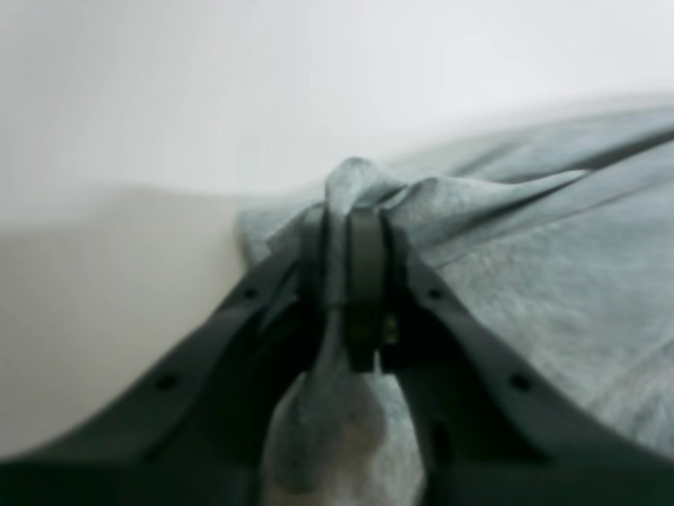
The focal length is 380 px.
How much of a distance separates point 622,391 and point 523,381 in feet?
0.448

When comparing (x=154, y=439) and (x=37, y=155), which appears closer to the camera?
(x=154, y=439)

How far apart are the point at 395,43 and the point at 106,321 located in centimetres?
16.9

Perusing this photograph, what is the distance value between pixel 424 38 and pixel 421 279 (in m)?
0.123

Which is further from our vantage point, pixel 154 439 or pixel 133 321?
pixel 133 321

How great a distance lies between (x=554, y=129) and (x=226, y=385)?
0.172 meters

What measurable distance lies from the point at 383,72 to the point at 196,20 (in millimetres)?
78

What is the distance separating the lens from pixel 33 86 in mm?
149

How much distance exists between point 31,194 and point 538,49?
0.222 m

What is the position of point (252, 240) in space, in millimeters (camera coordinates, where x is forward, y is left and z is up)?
(162, 35, 5)

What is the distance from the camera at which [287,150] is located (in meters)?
0.162

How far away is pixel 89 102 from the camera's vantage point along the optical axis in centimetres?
15.2

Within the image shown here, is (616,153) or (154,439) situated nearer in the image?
(154,439)

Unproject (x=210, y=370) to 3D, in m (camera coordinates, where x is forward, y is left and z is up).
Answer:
(0.065, 0.021, -0.020)

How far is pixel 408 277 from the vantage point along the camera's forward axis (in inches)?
3.61

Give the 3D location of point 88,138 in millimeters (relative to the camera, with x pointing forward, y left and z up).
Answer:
(153, 98, 45)

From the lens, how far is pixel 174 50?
0.502ft

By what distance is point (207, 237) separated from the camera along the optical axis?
0.162m

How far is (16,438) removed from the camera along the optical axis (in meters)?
0.162

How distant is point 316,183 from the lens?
165mm

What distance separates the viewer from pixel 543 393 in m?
0.059
